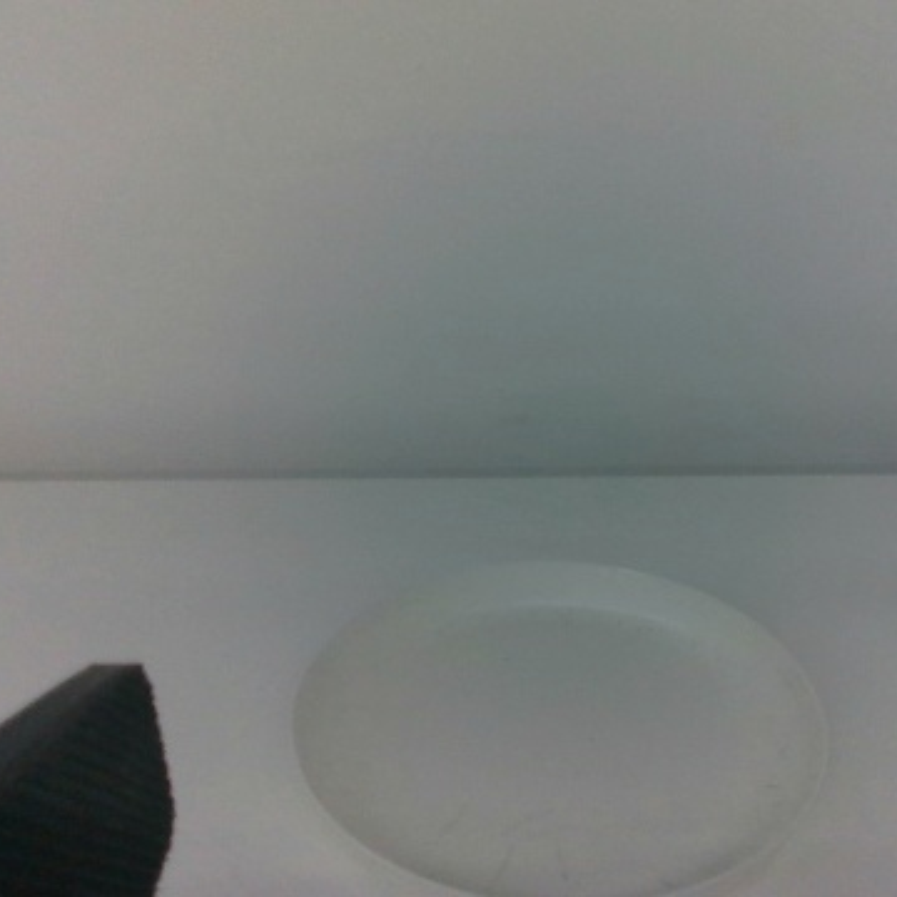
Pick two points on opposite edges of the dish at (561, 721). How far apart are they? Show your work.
Actual size ≈ 18.5 cm
Edges: (295, 730), (823, 730)
Size in pixels = 823 - 295 = 528 px
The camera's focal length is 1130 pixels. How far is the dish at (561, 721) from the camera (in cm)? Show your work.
Distance from the camera = focal length × actual size / size in pixels = 1130 × 18.5 / 528 = 39.6 cm
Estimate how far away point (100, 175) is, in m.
0.56
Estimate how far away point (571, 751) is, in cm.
39.6
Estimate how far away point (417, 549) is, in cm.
52.0
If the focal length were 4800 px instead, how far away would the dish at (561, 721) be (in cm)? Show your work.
Distance from the camera = focal length × actual size / size in pixels = 4800 × 18.5 / 528 = 168.2 cm
